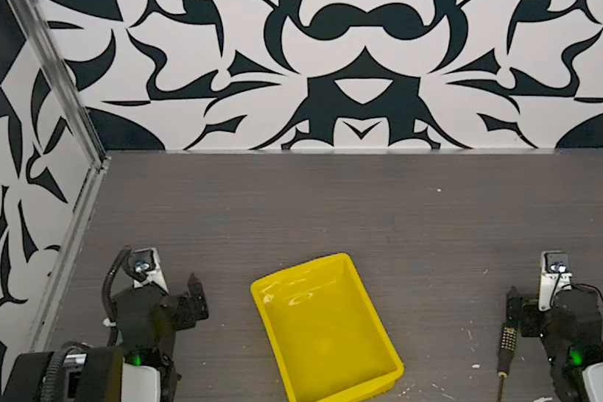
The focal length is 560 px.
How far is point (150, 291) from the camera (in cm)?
75.7
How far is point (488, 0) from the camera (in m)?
1.010
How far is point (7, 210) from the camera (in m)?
0.958
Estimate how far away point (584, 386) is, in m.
0.703
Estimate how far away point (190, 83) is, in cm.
115.0
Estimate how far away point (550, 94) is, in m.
1.163
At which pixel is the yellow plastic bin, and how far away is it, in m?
(330, 347), 0.955 m
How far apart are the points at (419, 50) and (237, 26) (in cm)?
35.1
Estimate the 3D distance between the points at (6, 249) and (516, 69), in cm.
100.9
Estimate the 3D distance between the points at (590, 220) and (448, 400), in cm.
49.2
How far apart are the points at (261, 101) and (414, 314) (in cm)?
54.6
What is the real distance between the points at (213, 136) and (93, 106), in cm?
25.3
